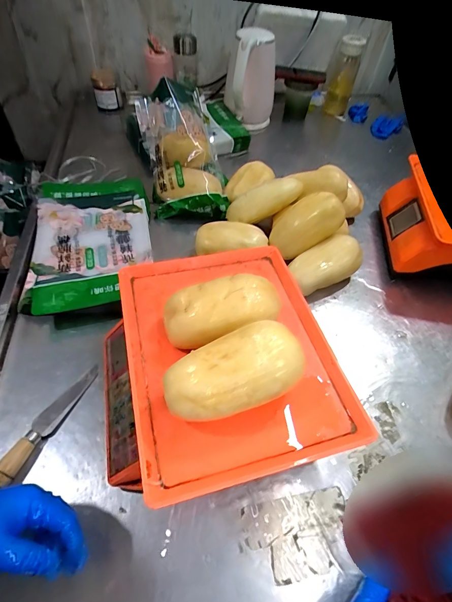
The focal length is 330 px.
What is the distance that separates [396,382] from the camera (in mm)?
524

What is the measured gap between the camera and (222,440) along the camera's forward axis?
13.19 inches

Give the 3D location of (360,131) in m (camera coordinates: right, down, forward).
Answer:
(0.456, -0.575, 1.114)

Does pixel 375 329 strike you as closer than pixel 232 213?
Yes

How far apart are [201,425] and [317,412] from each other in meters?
0.12

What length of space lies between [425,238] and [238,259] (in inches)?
14.83

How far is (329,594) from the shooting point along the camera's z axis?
0.36 metres

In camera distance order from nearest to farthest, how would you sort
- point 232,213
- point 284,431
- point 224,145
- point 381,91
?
1. point 284,431
2. point 232,213
3. point 224,145
4. point 381,91

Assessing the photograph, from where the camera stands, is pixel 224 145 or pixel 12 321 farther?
pixel 224 145

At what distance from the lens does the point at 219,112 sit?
3.312 ft

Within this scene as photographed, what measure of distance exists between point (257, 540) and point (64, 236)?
0.59 metres

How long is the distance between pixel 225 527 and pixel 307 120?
3.995 ft

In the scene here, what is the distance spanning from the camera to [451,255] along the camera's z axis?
0.61m

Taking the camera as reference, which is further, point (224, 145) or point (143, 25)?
point (143, 25)

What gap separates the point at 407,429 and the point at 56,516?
453mm

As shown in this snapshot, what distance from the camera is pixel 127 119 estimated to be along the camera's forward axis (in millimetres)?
965

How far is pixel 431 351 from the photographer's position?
56.2cm

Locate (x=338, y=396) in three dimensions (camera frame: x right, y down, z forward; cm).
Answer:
(12.5, 10.6, 36.6)

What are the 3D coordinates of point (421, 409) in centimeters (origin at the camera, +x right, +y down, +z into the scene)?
(29.4, 16.3, 49.6)

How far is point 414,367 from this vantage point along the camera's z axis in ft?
1.78

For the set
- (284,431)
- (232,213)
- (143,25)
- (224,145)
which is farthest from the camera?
(143,25)

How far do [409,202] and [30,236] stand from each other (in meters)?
0.78

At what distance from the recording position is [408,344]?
571 millimetres
